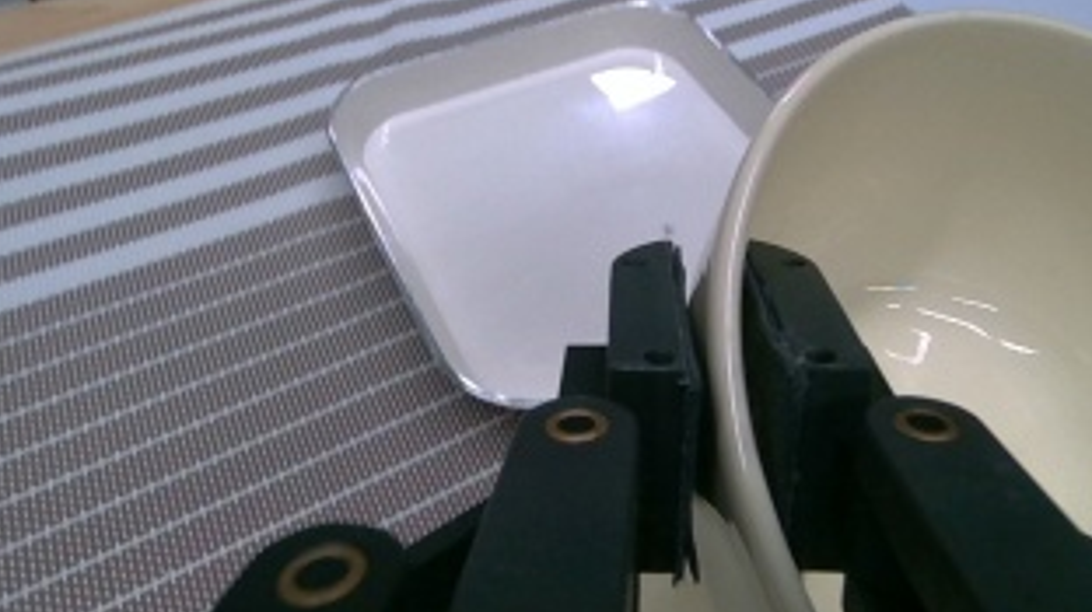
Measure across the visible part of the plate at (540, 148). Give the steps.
Real size ~ 14.9 cm
Edges: (398, 268), (758, 88)
Apparent size = sqrt((758 - 398)**2 + (268 - 88)**2) = 402 px
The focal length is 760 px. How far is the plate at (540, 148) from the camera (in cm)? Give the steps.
Distance from the camera = focal length * real size / apparent size = 760 * 14.9 / 402 = 28.2 cm
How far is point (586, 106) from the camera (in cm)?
29.5
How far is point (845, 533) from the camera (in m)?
0.071
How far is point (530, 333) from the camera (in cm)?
22.9
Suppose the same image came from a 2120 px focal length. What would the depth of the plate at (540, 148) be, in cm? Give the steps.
Distance from the camera = focal length * real size / apparent size = 2120 * 14.9 / 402 = 78.6 cm
